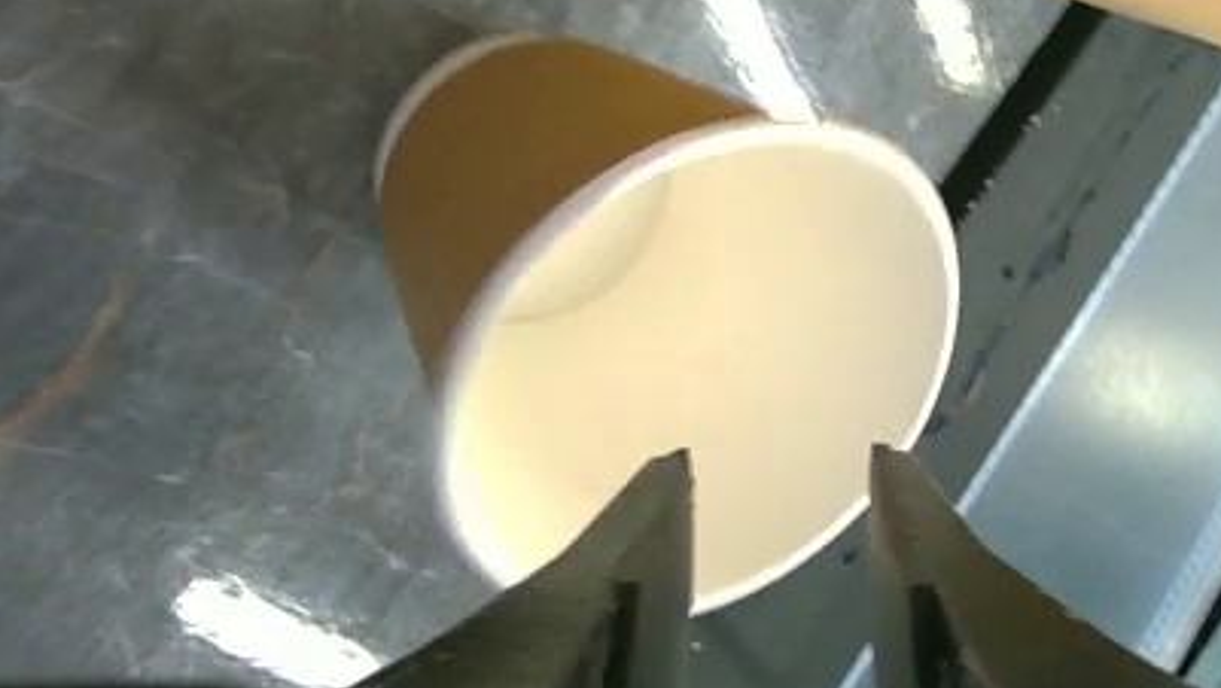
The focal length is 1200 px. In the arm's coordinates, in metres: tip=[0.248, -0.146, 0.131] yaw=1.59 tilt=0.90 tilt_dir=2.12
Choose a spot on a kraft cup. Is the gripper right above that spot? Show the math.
Kraft cup: pixel (640, 266)
Where the gripper would land: (288, 220)
Offset right in the picture ≈ 0.051 m
Offset up in the picture ≈ -0.014 m
Picture right, in the arm's axes = (cos(yaw), sin(yaw)) = (cos(1.59), sin(1.59)) = (-0.019, 1.000)
Picture up, in the arm's axes = (-sin(yaw), cos(yaw)) = (-1.000, -0.019)
Move = offset right * picture right + offset up * picture up = 0.051 * (-0.019, 1.000) + (-0.014) * (-1.000, -0.019) = (0.013, 0.051) m
New position = tip + move = (0.248, -0.146) + (0.013, 0.051) = (0.261, -0.095) m
Distance to move = sqrt(0.013^2 + 0.051^2) = 0.053 m
Lined up (within 0.02 m)? 0.053 >= 0.02, so no
